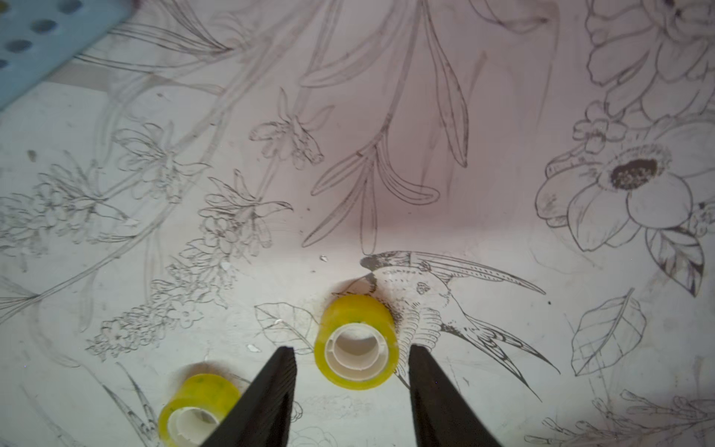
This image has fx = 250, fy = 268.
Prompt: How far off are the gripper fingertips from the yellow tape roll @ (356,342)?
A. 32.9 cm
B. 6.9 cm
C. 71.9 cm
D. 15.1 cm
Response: B.

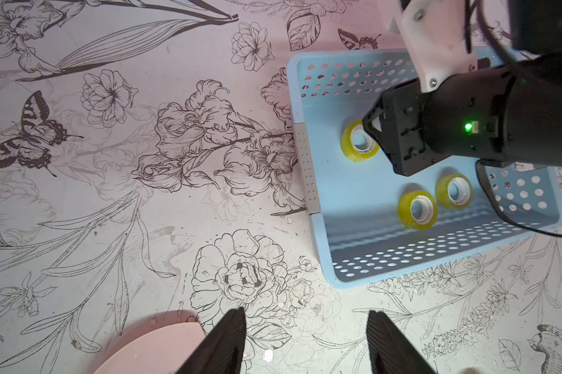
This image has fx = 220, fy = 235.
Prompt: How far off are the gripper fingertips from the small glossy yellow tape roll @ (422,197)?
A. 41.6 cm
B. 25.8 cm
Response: B.

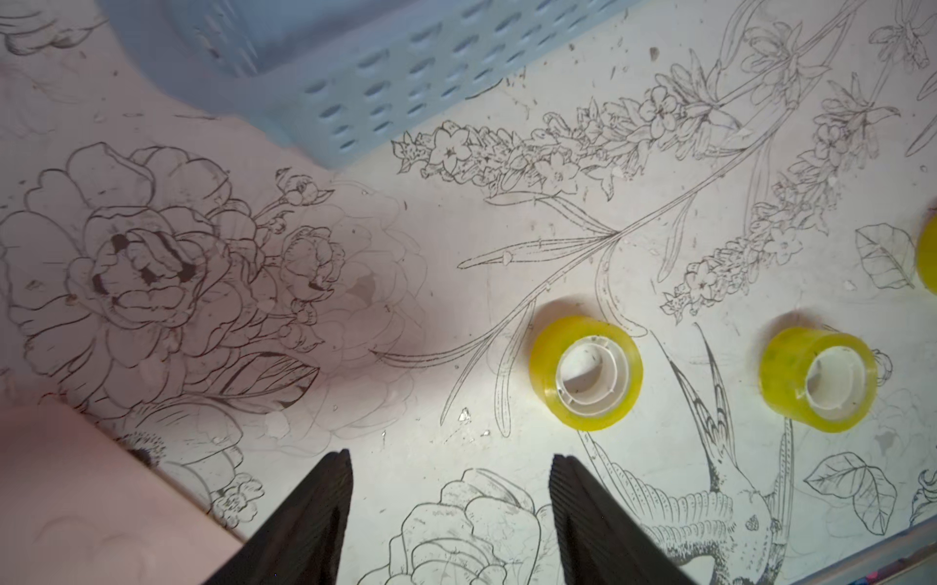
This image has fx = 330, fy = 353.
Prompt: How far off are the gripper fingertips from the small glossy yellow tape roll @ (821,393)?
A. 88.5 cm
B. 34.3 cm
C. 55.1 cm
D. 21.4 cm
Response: D.

